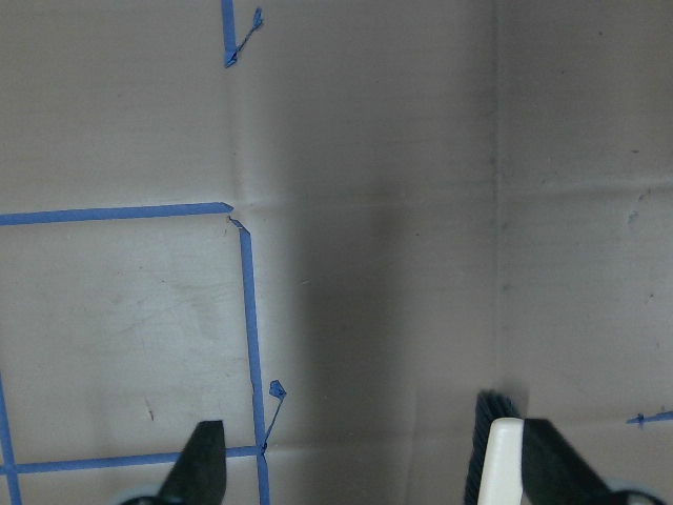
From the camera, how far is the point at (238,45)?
About 16.8 in

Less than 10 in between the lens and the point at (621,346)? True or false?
False

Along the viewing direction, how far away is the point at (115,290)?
About 17.7 in

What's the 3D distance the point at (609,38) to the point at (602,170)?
About 4.7 in

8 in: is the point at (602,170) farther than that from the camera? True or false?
True

